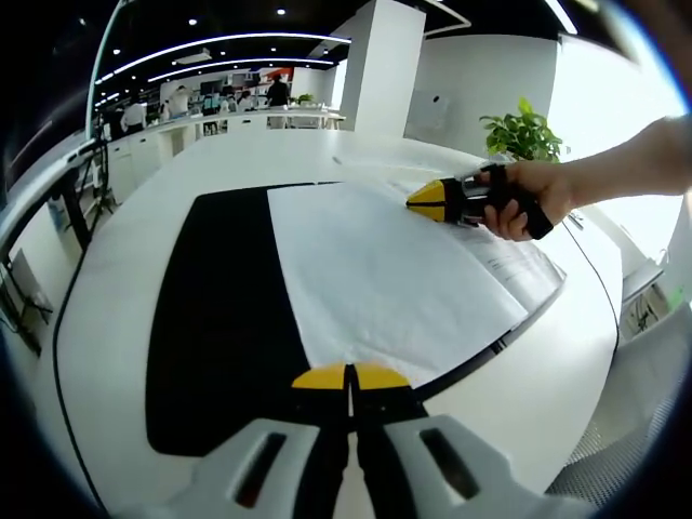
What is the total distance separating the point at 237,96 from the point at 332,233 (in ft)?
16.015

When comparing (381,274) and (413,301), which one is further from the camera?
(381,274)

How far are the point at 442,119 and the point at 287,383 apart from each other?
3.461 m

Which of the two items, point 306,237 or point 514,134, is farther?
point 514,134

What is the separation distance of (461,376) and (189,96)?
5.929 m

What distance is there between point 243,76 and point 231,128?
3063mm

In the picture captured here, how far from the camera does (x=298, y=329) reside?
0.139 meters

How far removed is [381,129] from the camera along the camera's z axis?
2.625 metres

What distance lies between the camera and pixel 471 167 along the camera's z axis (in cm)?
77.7

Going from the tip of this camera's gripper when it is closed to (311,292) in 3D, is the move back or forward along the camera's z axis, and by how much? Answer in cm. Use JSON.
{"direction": "forward", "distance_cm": 4.9}

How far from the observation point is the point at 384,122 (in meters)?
2.577

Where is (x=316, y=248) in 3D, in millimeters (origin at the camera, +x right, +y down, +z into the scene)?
(-30, -11, 206)

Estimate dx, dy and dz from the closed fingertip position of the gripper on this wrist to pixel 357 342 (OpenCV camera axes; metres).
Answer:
(0.002, -0.007, 0.021)

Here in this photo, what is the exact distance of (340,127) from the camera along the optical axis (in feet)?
9.177

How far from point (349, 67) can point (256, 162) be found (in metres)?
2.979

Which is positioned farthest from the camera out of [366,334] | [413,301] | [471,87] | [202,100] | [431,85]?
[202,100]

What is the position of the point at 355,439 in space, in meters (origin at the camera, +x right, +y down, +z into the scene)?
(0.003, 0.091, 0.089)

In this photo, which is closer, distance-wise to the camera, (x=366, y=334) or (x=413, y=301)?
(x=366, y=334)

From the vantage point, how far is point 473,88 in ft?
6.536

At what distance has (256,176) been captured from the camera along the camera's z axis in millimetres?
347

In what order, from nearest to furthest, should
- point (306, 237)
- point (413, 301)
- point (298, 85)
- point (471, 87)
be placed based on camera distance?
point (413, 301) → point (306, 237) → point (471, 87) → point (298, 85)

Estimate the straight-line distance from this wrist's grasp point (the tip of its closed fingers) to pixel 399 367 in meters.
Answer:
0.029

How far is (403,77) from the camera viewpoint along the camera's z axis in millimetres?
2177

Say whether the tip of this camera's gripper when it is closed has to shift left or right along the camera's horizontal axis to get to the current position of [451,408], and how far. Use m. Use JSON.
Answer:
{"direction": "right", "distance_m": 0.058}

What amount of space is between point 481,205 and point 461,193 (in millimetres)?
30

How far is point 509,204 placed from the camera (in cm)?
20.4

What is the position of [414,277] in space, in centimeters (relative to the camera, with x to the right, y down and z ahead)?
(5.6, 1.5, 18.7)
